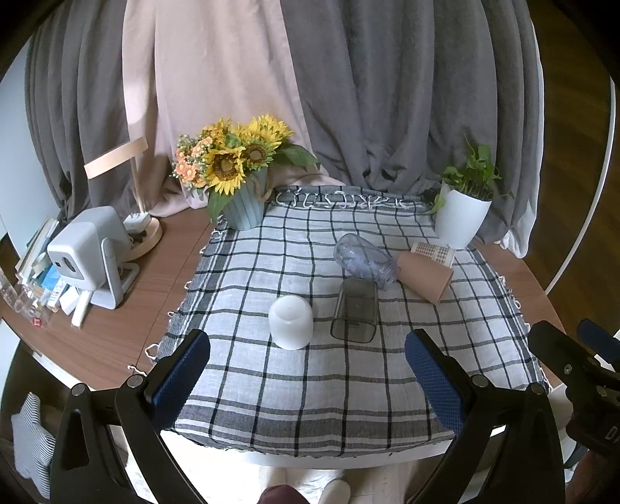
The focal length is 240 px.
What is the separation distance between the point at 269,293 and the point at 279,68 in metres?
0.56

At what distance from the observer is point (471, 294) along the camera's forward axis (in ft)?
1.38

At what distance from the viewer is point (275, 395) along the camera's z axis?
0.963 feet

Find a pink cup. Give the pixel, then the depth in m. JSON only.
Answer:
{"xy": [424, 275], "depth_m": 0.393}

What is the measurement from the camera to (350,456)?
0.777 ft

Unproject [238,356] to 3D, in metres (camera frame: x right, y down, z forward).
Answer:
(-0.107, 0.144, 0.339)

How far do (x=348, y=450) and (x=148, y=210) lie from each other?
32.80 inches

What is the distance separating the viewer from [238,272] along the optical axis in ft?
1.55

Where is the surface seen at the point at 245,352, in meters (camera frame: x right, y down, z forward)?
(-0.096, 0.139, 0.343)

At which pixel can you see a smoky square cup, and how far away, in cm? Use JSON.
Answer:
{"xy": [356, 310], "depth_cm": 40.6}

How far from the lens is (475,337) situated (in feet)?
1.13

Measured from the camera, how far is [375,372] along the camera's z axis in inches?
12.48

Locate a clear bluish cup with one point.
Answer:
[364,261]

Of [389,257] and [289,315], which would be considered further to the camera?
[389,257]

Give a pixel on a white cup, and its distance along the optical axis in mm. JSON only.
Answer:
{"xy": [291, 321], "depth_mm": 318}

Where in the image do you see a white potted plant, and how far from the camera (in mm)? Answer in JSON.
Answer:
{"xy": [460, 216], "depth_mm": 476}

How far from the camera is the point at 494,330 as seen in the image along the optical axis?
34.8cm

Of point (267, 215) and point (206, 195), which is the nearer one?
point (267, 215)

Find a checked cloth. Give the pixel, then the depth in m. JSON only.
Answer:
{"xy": [310, 372], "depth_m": 0.321}

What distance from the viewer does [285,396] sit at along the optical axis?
0.29 m

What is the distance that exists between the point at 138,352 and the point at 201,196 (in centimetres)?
53.0

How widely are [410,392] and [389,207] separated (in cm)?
52.4
